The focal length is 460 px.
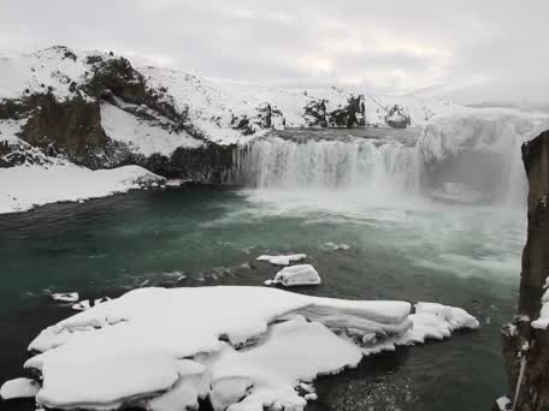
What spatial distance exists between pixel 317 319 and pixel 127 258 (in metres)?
8.50

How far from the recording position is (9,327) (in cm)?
1064

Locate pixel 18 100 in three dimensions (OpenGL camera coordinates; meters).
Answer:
(-15.38, 6.33, -27.75)

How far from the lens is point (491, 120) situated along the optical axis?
23355mm

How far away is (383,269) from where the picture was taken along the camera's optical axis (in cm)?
1478

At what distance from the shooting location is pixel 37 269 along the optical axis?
48.0 feet

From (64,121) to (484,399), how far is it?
2867 centimetres

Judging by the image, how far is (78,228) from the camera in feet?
64.4

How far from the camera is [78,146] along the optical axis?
2962 centimetres

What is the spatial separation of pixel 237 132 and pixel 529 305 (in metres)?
26.6

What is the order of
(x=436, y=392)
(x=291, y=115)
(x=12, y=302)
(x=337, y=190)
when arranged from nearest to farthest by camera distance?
(x=436, y=392)
(x=12, y=302)
(x=337, y=190)
(x=291, y=115)

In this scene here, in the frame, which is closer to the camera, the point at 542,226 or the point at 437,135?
the point at 542,226

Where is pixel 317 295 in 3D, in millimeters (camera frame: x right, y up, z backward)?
(1170, -2457, -12567)

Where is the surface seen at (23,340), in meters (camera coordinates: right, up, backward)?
(-5.45, -2.94, -10.02)

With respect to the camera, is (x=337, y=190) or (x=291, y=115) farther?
(x=291, y=115)

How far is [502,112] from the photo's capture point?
76.0ft

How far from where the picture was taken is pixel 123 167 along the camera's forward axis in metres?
30.7

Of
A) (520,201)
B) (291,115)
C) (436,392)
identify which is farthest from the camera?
(291,115)

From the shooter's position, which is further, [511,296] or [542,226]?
[511,296]

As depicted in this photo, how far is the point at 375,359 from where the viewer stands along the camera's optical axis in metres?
9.34

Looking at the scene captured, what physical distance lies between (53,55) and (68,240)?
19.8 meters

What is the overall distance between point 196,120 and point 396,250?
66.9ft

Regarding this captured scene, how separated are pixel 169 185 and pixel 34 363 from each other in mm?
22689
